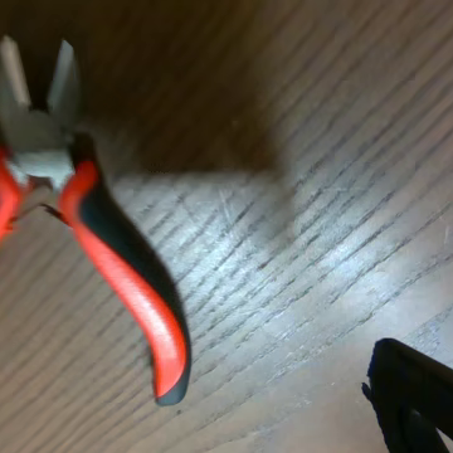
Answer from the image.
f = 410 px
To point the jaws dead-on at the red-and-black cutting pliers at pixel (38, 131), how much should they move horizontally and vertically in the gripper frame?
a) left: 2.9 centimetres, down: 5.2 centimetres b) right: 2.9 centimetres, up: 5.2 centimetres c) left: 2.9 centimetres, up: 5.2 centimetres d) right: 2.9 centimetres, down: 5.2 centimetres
c
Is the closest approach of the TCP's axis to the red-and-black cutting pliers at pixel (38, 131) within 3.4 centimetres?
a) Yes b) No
b
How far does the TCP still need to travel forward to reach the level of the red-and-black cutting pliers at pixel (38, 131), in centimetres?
1.8 centimetres.
